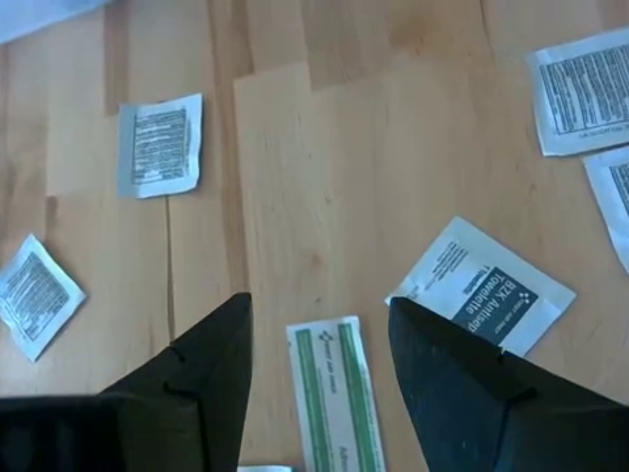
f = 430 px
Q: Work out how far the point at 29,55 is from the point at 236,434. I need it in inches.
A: about 12.3in
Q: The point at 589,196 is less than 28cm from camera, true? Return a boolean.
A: true
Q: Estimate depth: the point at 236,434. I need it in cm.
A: about 8.5cm
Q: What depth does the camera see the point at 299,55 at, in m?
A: about 0.229m
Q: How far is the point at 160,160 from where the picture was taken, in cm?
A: about 23.5cm
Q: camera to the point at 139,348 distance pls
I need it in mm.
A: about 218mm
